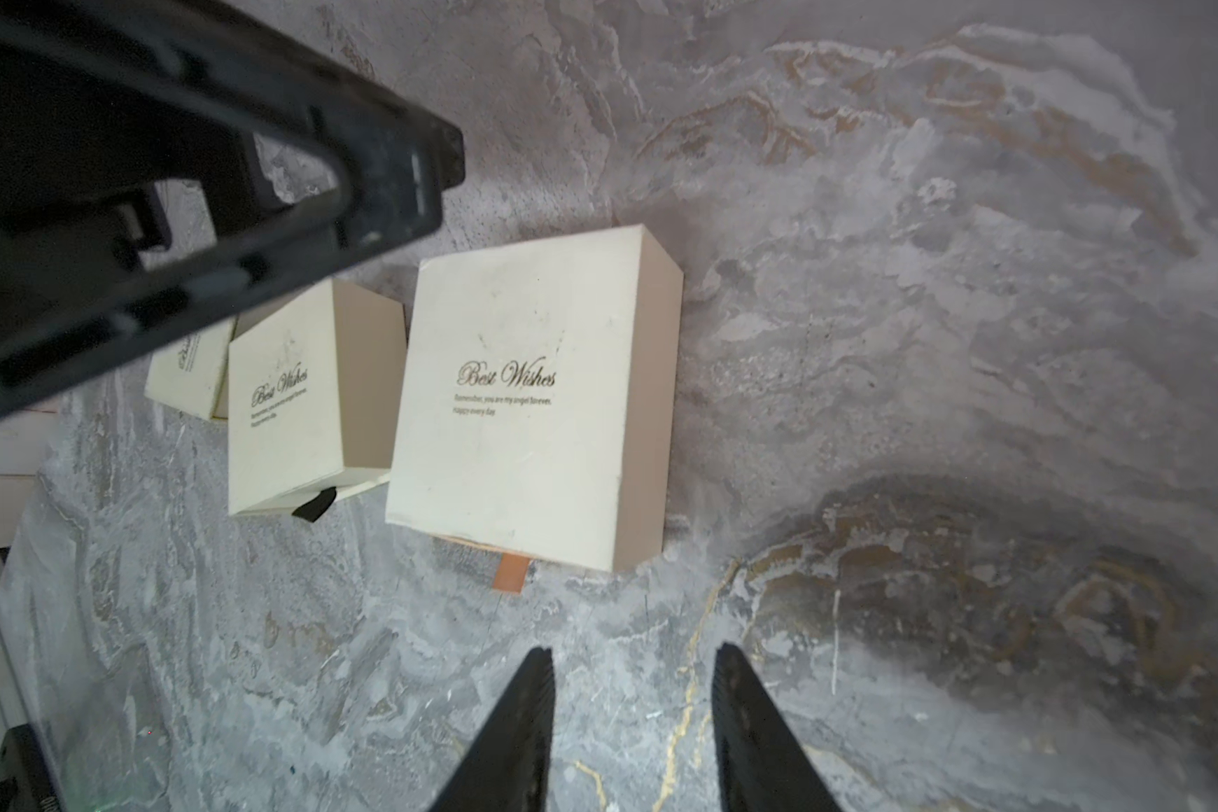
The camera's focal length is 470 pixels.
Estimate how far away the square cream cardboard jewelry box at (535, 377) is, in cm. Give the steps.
Actual span: about 9.1 cm
Opposite edges: (522, 554), (547, 239)
Span in the image = sqrt((547 - 522)^2 + (554 - 239)^2) = 316 px
Depth = focal length * actual span / span in the image = 470 * 9.1 / 316 = 13.5 cm
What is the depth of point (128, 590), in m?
0.313
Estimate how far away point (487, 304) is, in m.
0.158
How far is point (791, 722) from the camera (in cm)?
13.4
